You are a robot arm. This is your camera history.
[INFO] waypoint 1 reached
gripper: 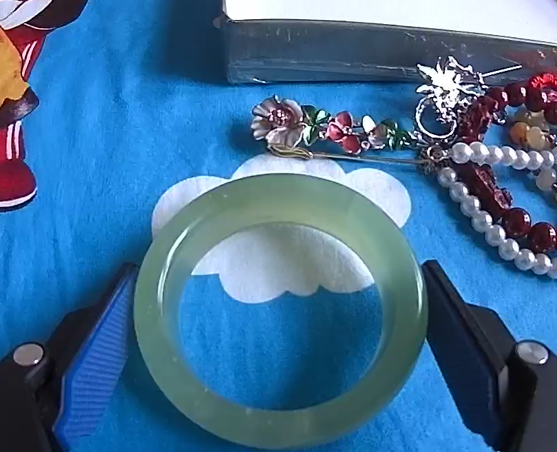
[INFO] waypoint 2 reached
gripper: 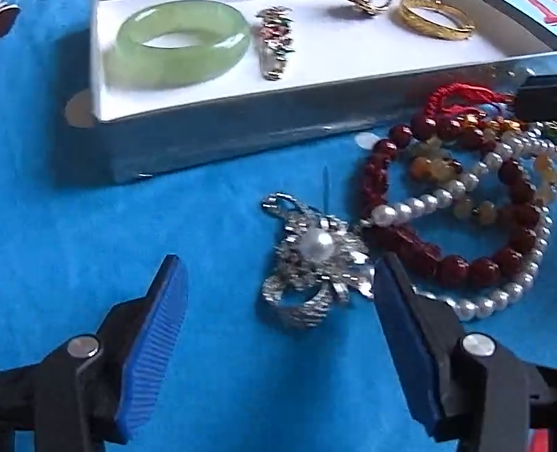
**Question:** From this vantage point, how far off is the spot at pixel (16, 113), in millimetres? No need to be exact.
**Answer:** Roughly 194 millimetres.

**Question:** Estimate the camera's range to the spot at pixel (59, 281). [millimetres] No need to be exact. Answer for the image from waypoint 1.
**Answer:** 124 millimetres or so.

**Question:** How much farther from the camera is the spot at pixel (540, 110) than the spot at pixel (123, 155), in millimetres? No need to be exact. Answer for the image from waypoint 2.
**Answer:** 24 millimetres behind.

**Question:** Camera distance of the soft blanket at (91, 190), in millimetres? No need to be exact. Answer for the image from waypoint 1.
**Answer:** 142 millimetres, roughly.

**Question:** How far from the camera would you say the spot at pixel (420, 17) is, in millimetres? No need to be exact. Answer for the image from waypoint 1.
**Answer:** I'd say 210 millimetres.

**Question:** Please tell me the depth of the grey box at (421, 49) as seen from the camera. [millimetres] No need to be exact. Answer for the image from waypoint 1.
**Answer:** Estimated at 160 millimetres.

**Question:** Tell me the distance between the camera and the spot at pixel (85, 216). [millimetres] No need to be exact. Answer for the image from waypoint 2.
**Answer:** Approximately 156 millimetres.

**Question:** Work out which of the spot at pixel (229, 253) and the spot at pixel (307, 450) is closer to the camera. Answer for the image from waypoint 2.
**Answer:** The spot at pixel (307, 450) is closer to the camera.

